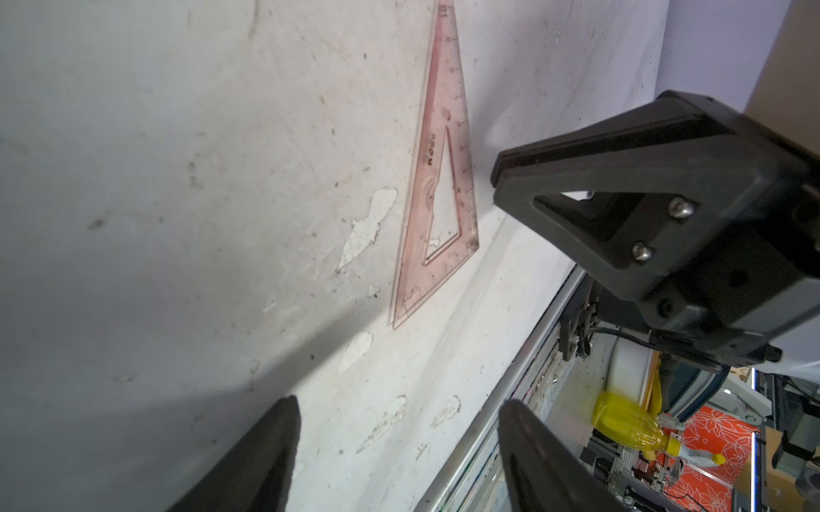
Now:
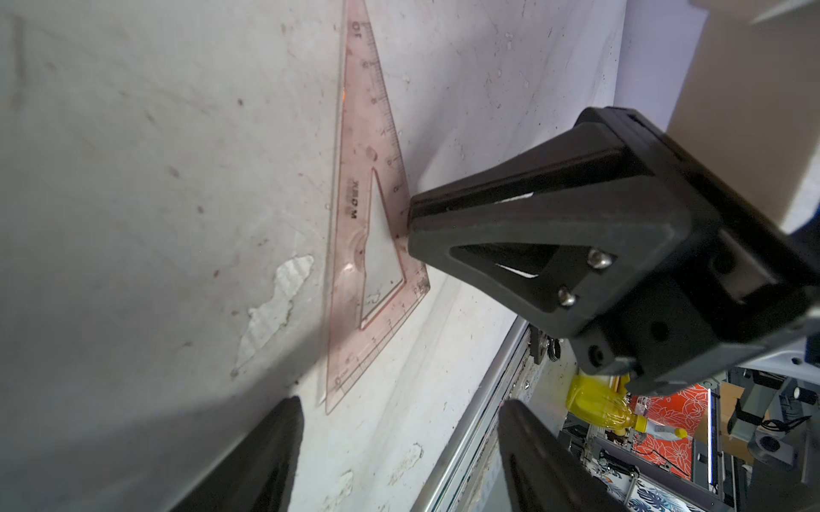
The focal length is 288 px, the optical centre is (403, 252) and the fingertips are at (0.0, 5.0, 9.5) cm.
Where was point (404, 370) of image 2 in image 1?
[452, 319]
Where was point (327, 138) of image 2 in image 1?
[416, 95]
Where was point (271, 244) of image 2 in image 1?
[372, 172]
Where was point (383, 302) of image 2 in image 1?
[442, 248]
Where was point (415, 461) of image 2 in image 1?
[454, 413]
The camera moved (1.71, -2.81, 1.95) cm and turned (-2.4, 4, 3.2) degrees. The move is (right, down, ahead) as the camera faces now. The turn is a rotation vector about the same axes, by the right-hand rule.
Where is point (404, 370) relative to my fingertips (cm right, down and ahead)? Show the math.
Same point in image 1: (452, 319)
Lens distortion: small
Corrected for the turn = (452, 319) rotated by (2.4, -4, -3.2) degrees = (434, 304)
Parallax in y = 304 − 370 = -66 px
Pixels from centre = 304 − 252 = 52 px
Depth = (focal length × move down − pixels from centre × move ahead) / parallax = (288 × (-2.81) − 52 × 1.95) / (-66) = (-809.28 − 101.4) / (-66) = -910.68 / (-66) = 13.8 cm
Right of the camera ≈ 0.0 cm
Down from the camera ≈ 5.3 cm
Offset = (right, down, depth) − fingertips = (0.0, 5.3, 13.8) − (0.0, 5.0, 9.5) = (0.0, 0.3, 4.3) cm
Would closing now pinch that exact spot? no
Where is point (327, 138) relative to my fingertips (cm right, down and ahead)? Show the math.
Same point in image 1: (416, 95)
Lens distortion: small
Corrected for the turn = (416, 95) rotated by (2.4, -4, -3.2) degrees = (387, 79)
Parallax in x = 387 − 327 = 60 px
Pixels from centre = 387 − 403 = -16 px
Depth = (focal length × move right − pixels from centre × move ahead) / parallax = (288 × 1.71 − (-16) × 1.95) / 60 = (492.48 − (-31.2)) / 60 = 523.68 / 60 = 8.7 cm
Right of the camera ≈ -2.3 cm
Down from the camera ≈ -3.3 cm
Offset = (right, down, depth) − fingertips = (-2.3, -3.3, 8.7) − (0.0, 5.0, 9.5) = (-2.3, -8.3, -0.8) cm
Would closing now pinch that exact spot? no
